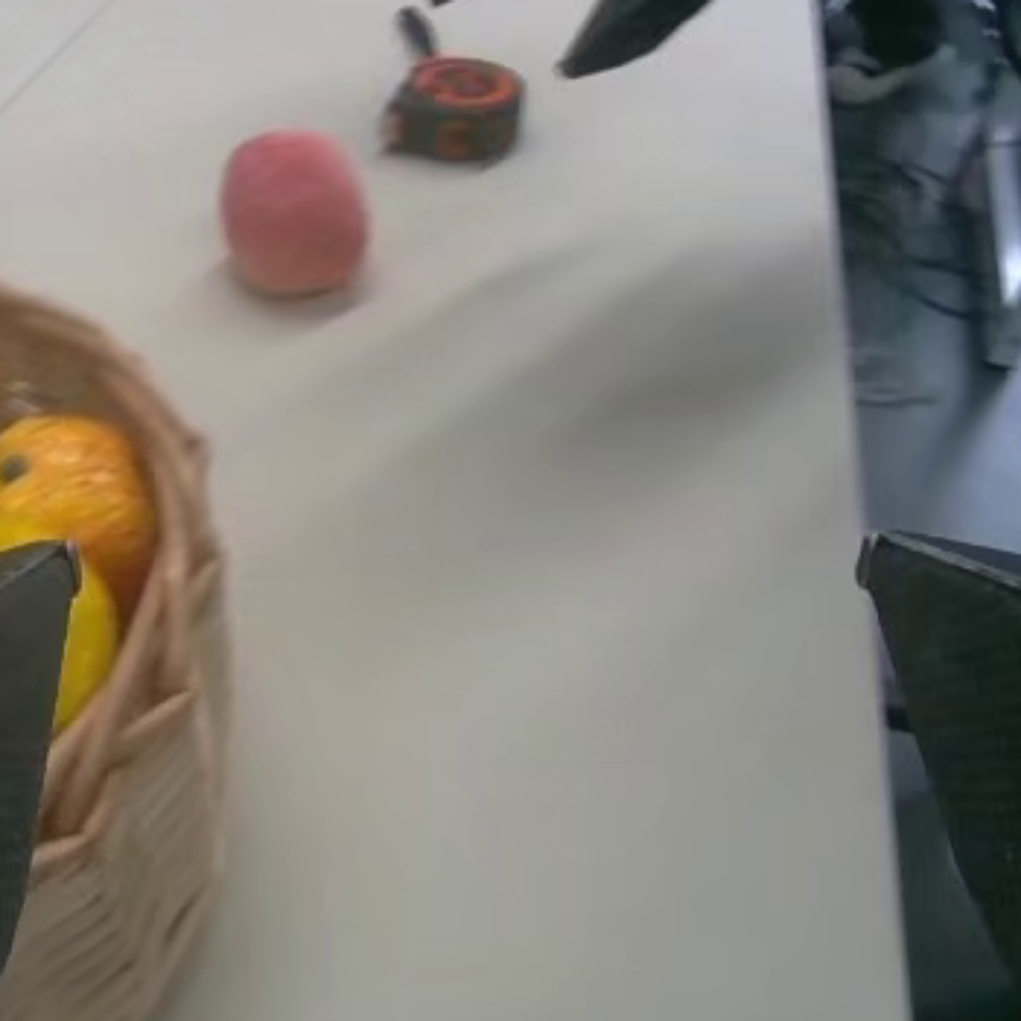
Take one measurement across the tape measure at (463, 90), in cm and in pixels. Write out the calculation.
Real size ≈ 5.4 cm
Edges: (403, 81), (521, 99)
Apparent size = sqrt((521 - 403)^2 + (99 - 81)^2) = 119 px
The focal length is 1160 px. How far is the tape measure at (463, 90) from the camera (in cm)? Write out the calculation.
Depth = focal length * real size / apparent size = 1160 * 5.4 / 119 = 52.6 cm
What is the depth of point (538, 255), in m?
0.474
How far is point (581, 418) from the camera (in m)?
0.401
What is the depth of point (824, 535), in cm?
36.5
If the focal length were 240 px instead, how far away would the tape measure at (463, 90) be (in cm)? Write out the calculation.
Depth = focal length * real size / apparent size = 240 * 5.4 / 119 = 10.9 cm
